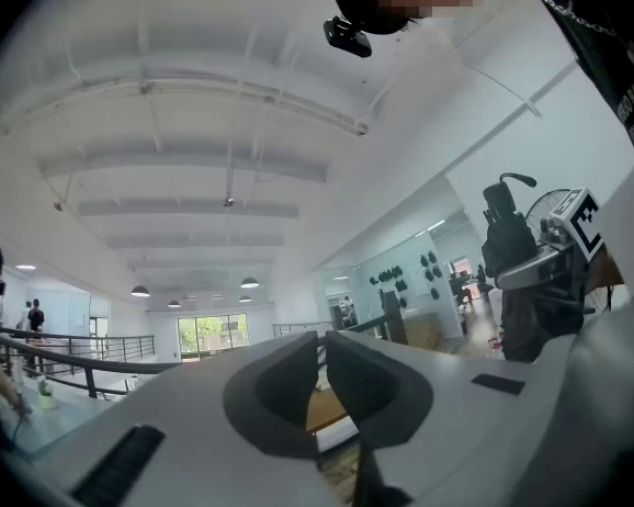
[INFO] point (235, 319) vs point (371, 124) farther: Point (235, 319).
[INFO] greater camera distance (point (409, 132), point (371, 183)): Point (371, 183).
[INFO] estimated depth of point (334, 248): 273 cm.
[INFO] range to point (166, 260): 417 cm.
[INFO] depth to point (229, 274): 573 cm.
